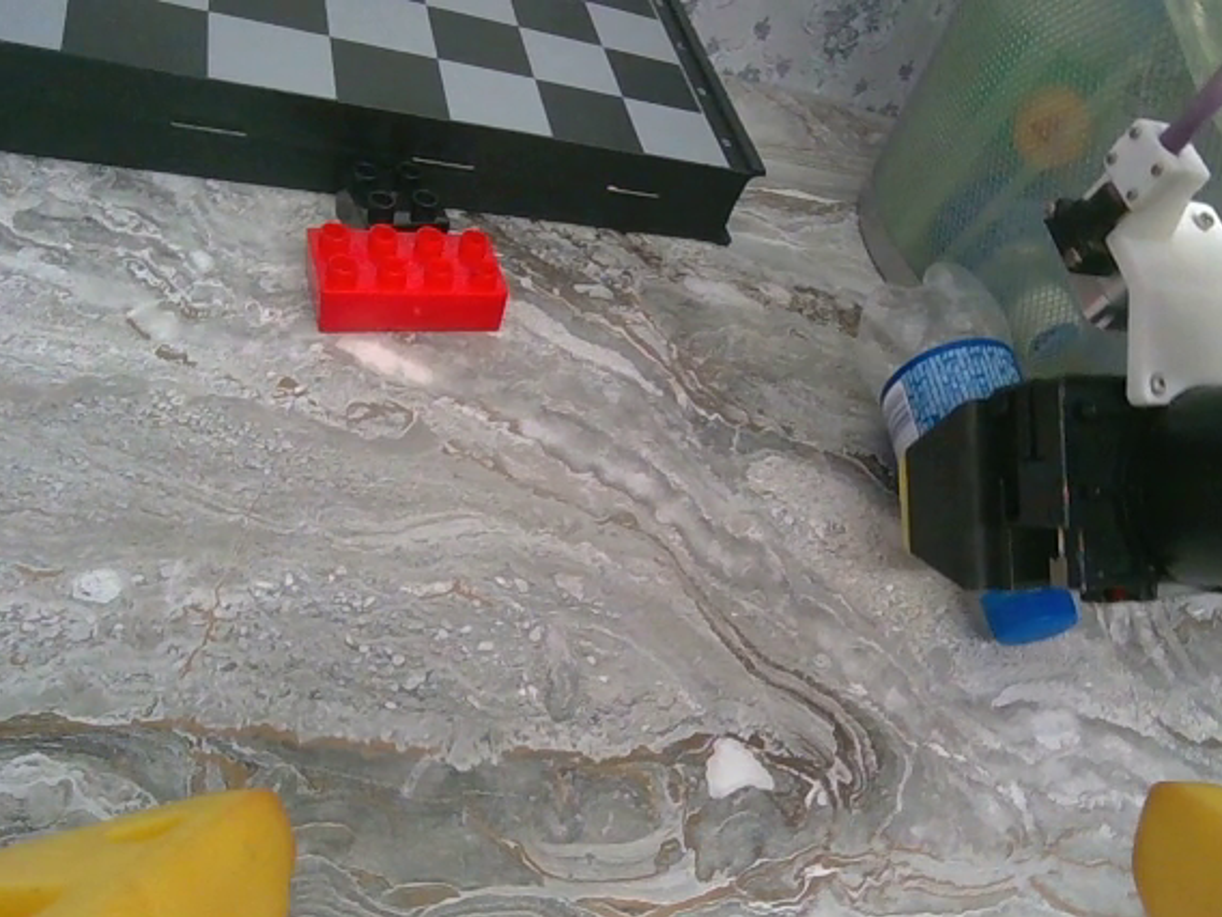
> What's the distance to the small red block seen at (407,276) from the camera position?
Approximately 28.8 cm.
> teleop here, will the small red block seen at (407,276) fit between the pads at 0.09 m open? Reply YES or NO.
YES.
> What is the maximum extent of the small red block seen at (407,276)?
Approximately 6.5 cm.
